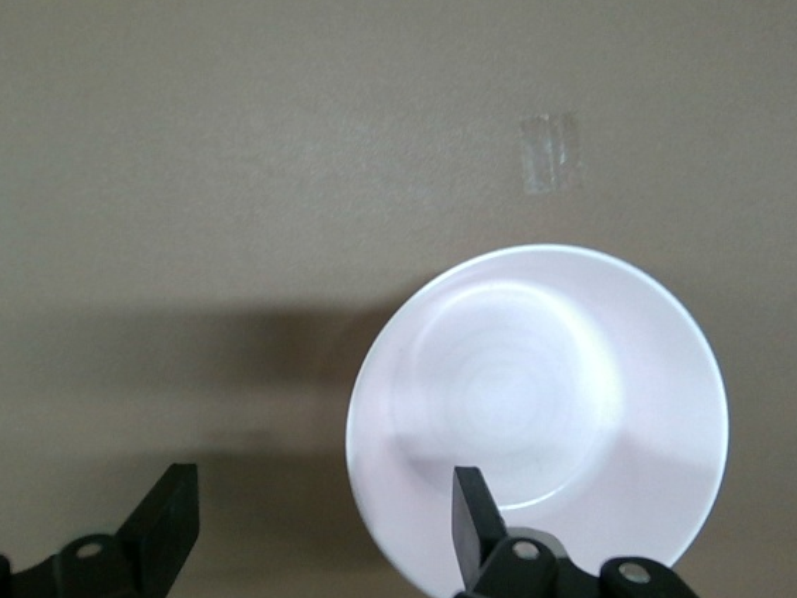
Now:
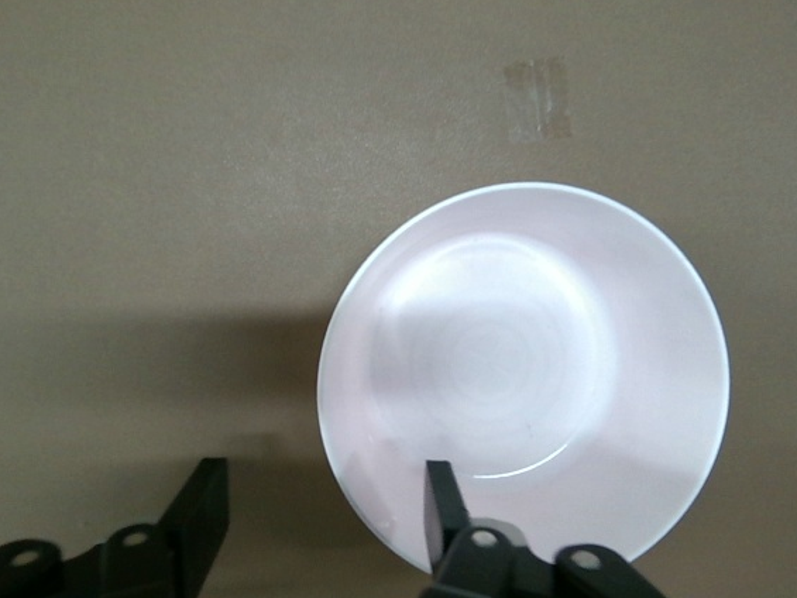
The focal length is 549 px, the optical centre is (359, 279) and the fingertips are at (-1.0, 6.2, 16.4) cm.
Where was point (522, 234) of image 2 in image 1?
[535, 281]
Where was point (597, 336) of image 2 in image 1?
[605, 377]
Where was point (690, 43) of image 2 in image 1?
[697, 100]
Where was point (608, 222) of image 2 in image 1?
[618, 279]
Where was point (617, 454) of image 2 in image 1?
[627, 481]
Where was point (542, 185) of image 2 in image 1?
[558, 247]
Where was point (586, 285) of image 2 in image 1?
[595, 329]
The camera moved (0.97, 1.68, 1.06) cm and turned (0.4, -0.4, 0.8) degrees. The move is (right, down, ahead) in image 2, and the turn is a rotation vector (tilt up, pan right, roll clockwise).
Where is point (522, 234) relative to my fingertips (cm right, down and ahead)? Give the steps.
In image 1: (535, 281)
Lens distortion: small
With the camera's turn undone = (535, 281) rotated by (-0.4, 0.4, -0.8) degrees = (539, 282)
Parallax in y = 282 - 234 = 48 px
Pixels from centre = 282 - 279 = 3 px
Depth = (focal length * move down - pixels from centre * move ahead) / parallax = (549 * 1.68 - 3 * 1.06) / 48 = (922.32 - 3.18) / 48 = 919.14 / 48 = 19.1 cm
Right of the camera = (x - centre x) * depth / focal length = (522 - 359) * 19.1 / 549 = 5.7 cm
Down from the camera = (y - centre y) * depth / focal length = (234 - 279) * 19.1 / 549 = -1.6 cm
Offset = (right, down, depth) - fingertips = (5.7, -1.6, 19.1) - (-1.0, 6.2, 16.4) = (6.7, -7.8, 2.7) cm
Between the fingers? no
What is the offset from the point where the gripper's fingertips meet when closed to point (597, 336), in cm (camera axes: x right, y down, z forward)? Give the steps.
In image 1: (605, 377)
Lens distortion: small
With the camera's turn undone = (605, 377) rotated by (-0.4, 0.4, -0.8) degrees = (611, 378)
Parallax in y = 378 - 336 = 42 px
Pixels from centre = 378 - 279 = 99 px
Depth = (focal length * move down - pixels from centre * move ahead) / parallax = (549 * 1.68 - 99 * 1.06) / 42 = (922.32 - 104.94) / 42 = 817.38 / 42 = 19.5 cm
Right of the camera = (x - centre x) * depth / focal length = (597 - 359) * 19.5 / 549 = 8.5 cm
Down from the camera = (y - centre y) * depth / focal length = (336 - 279) * 19.5 / 549 = 2.0 cm
Offset = (right, down, depth) - fingertips = (8.5, 2.0, 19.5) - (-1.0, 6.2, 16.4) = (9.5, -4.2, 3.1) cm
Between the fingers? no
